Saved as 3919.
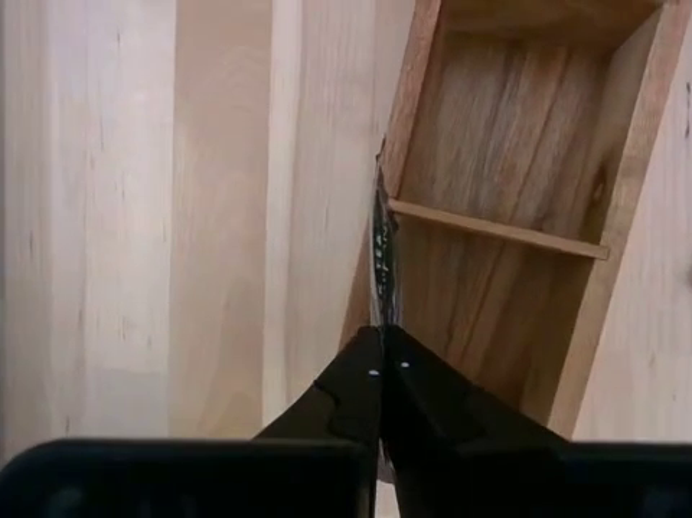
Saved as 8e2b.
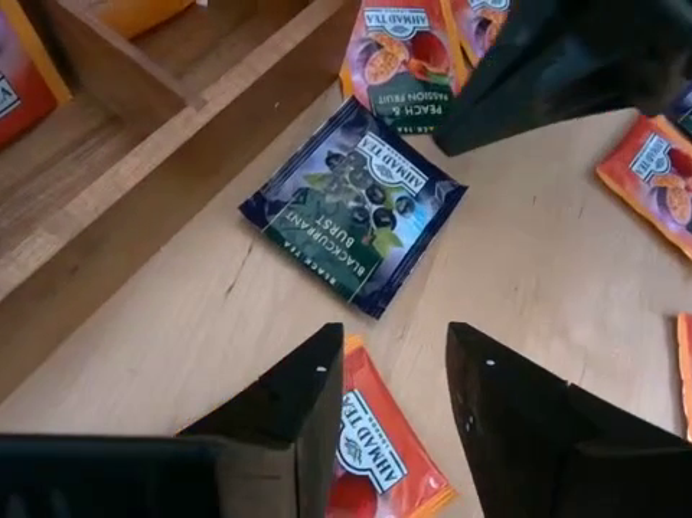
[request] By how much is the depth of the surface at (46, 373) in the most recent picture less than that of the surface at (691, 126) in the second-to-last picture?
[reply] 40 millimeters
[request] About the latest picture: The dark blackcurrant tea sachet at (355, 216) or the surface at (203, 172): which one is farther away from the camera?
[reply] the dark blackcurrant tea sachet at (355, 216)
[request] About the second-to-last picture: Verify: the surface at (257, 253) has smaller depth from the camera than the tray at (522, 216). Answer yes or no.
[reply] no
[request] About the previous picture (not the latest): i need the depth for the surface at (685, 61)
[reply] 179 millimeters
